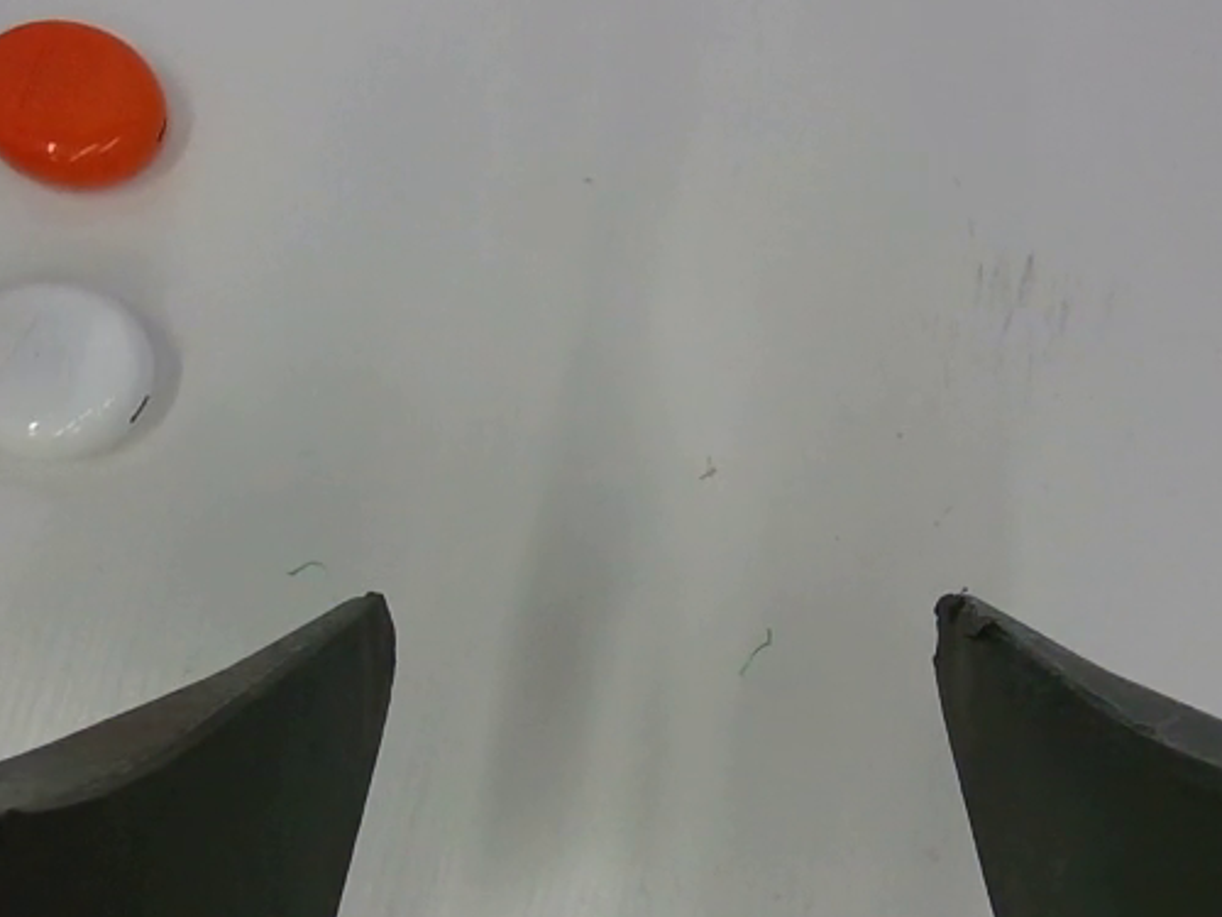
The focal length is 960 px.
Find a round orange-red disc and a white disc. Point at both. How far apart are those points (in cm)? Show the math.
Round orange-red disc: at (69, 106), depth ≈ 26.3 cm
White disc: at (47, 370), depth ≈ 24.4 cm
Gap in the image plane ≈ 7.7 cm
Depth gap = 26.3 − 24.4 = 1.9 cm
Straight-line distance = √(gap in the image plane² + depth gap²) = √(7.7² + 1.9²) = 7.9 cm
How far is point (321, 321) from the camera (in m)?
0.286
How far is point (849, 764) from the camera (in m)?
0.296
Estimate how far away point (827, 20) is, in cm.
36.5
